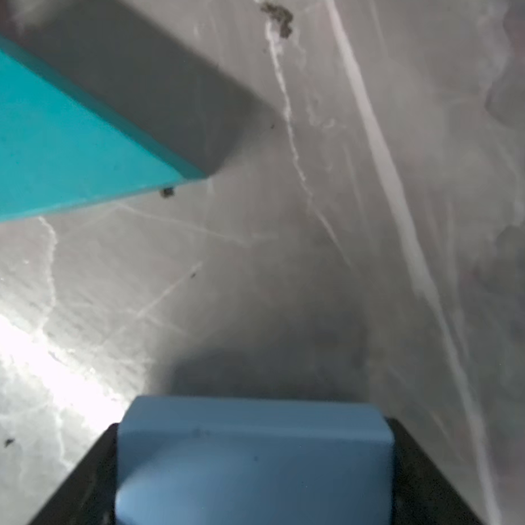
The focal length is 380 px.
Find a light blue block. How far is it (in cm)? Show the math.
Location: (256, 483)
Edge pixels: (118, 479), (391, 488)
Apparent size = sqrt((391 - 118)^2 + (488 - 479)^2) = 273 px
True size ≈ 5.4 cm
Distance = focal length * true size / apparent size = 380 * 5.4 / 273 = 7.5 cm
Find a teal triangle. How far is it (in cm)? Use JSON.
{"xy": [51, 152], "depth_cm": 7.3}
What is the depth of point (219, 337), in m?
0.10
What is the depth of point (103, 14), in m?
0.10
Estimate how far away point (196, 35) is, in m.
0.10
